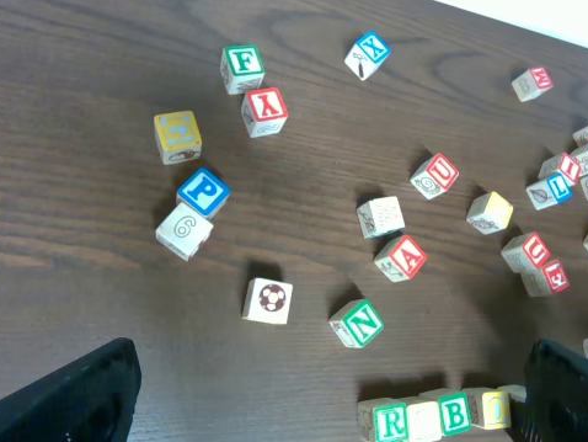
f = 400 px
the yellow block at (176, 129) how wide
Use cm. Reply in plain English.
I'd put it at 3.0 centimeters.
How broad is the pale block at (270, 293) (cm)? Reply in plain English.
About 3.4 centimeters across.
Quick one: depth of the yellow block at (176, 129) (cm)? Reply in plain English.
31.1 centimeters.
